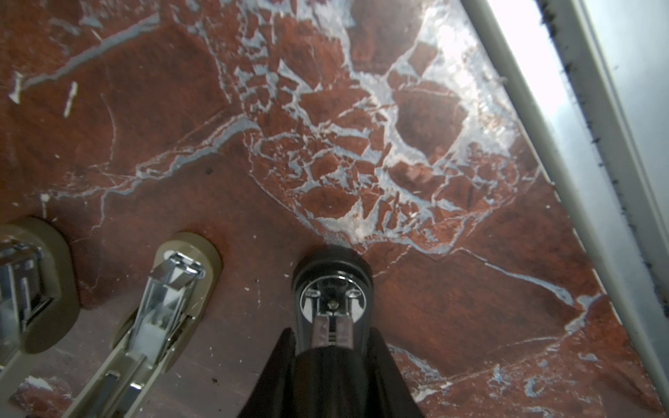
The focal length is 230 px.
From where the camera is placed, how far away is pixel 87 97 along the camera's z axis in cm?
8.9

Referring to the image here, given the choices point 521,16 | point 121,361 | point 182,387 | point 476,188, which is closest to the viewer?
point 521,16

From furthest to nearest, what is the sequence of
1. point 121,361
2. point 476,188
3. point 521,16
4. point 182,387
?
point 182,387
point 121,361
point 476,188
point 521,16

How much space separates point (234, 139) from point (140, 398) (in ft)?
0.38

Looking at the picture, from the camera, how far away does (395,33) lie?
0.07 metres

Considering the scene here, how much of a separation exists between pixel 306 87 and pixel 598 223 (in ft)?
0.39

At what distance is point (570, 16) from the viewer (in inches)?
2.65

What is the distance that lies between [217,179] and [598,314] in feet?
0.58

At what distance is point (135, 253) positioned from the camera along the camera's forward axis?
0.12 meters

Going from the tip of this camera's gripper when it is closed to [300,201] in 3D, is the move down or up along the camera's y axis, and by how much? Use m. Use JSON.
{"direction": "up", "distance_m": 0.053}

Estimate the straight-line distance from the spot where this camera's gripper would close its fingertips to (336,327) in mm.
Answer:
10

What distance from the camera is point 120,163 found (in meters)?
0.10

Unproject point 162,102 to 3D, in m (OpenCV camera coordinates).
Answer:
(-0.063, -0.036, 0.087)

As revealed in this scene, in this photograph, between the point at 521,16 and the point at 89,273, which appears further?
the point at 89,273

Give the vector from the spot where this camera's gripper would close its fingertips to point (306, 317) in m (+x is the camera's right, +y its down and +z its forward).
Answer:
(-0.012, -0.004, 0.012)

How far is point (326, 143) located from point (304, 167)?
0.040ft

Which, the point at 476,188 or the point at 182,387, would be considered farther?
the point at 182,387

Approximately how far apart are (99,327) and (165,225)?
97 mm

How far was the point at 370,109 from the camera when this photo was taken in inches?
3.18

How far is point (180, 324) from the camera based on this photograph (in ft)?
0.37

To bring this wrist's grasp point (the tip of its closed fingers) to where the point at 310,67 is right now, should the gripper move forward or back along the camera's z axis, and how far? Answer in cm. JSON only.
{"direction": "back", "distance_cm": 1.7}

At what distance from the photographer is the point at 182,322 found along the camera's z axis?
112 millimetres

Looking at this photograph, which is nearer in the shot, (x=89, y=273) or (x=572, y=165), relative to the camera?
(x=572, y=165)

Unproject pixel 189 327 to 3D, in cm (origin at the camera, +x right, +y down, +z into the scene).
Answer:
(-7.1, 5.5, 11.6)

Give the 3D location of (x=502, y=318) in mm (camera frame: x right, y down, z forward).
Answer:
(80, 49, 111)

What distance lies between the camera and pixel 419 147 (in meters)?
0.08

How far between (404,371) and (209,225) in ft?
0.42
